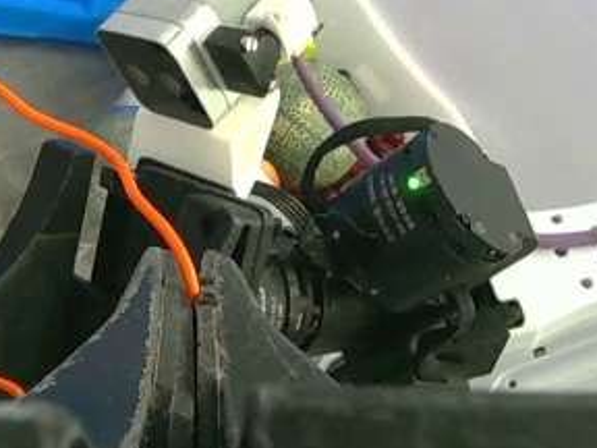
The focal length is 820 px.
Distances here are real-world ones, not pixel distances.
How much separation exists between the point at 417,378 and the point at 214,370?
283 millimetres

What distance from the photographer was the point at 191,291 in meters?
0.117

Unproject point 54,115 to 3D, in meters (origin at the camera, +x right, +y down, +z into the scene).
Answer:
(-0.196, -0.087, 0.634)

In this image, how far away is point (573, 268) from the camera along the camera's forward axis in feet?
1.274

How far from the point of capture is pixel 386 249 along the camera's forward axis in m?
0.308

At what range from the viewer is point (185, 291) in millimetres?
117

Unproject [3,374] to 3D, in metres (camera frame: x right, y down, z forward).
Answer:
(-0.104, 0.053, 0.280)

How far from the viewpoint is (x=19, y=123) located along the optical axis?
60.4 centimetres

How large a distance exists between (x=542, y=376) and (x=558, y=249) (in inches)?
5.79

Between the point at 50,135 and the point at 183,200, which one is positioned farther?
the point at 50,135

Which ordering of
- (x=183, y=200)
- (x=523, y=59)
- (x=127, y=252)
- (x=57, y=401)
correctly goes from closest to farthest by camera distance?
(x=57, y=401) < (x=183, y=200) < (x=127, y=252) < (x=523, y=59)

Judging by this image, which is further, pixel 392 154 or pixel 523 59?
pixel 523 59

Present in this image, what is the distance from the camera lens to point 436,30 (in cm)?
79.8

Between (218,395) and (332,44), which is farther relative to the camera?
(332,44)

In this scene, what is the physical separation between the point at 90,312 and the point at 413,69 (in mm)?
584

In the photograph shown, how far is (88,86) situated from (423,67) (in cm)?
33.6

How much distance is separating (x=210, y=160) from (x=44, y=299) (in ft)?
0.255

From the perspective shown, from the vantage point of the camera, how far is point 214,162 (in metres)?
0.274

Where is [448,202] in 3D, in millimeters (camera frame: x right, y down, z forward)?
(51, -8, 288)

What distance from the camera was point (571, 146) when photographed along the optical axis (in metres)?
0.793

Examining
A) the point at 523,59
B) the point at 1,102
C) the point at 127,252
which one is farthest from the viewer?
the point at 523,59

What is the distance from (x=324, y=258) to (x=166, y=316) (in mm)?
214

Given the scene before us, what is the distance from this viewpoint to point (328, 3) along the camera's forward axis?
800 mm
